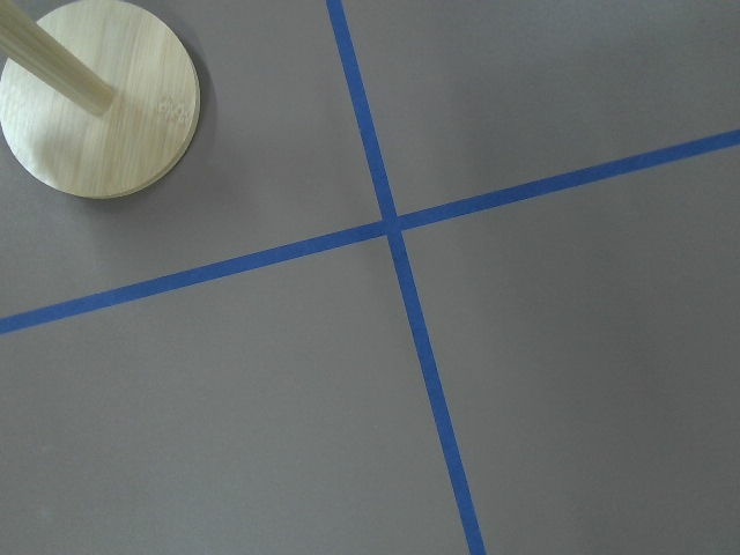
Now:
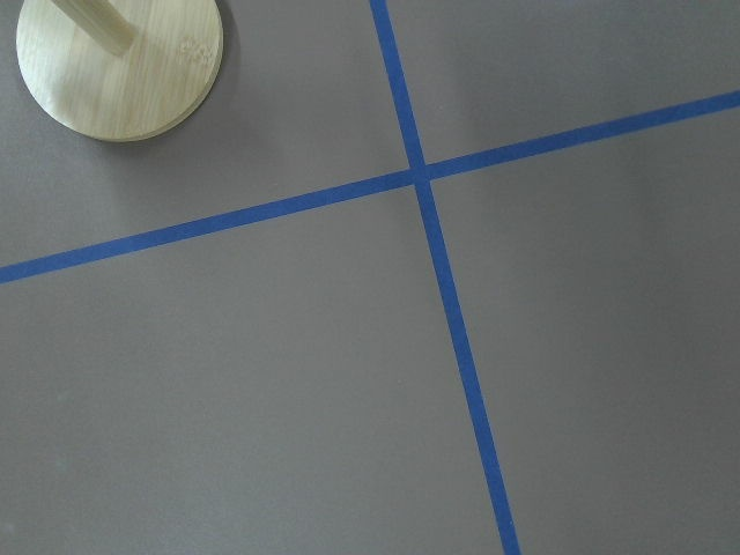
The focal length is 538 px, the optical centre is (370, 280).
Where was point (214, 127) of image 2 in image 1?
[192, 183]
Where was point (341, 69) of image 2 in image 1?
[315, 125]
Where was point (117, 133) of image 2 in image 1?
[97, 191]
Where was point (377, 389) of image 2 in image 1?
[354, 434]
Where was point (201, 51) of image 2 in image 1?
[179, 110]
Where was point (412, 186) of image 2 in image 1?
[384, 237]
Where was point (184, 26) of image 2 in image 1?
[161, 86]
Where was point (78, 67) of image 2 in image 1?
[58, 127]
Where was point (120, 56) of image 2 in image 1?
[100, 116]
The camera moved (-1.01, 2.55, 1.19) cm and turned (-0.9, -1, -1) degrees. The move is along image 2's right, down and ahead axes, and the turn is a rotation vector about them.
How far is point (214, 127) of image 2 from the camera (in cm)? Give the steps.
In image 1: (192, 183)
Lens distortion: small
Without the rotation = (192, 183) rotated by (0.9, 1, 1) degrees = (204, 172)
Parallax in y = 172 - 127 = 45 px
Pixels from centre = 172 - 280 = -108 px
Depth = (focal length * move down - pixels from centre * move ahead) / parallax = (538 * 2.55 - (-108) * 1.19) / 45 = (1371.9 - (-128.52)) / 45 = 1500.42 / 45 = 33.3 cm
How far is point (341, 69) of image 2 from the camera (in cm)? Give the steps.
In image 1: (315, 125)
Lens distortion: small
Without the rotation = (315, 125) rotated by (0.9, 1, 1) degrees = (327, 115)
Parallax in y = 115 - 69 = 46 px
Pixels from centre = 115 - 280 = -165 px
Depth = (focal length * move down - pixels from centre * move ahead) / parallax = (538 * 2.55 - (-165) * 1.19) / 46 = (1371.9 - (-196.35)) / 46 = 1568.25 / 46 = 34.1 cm
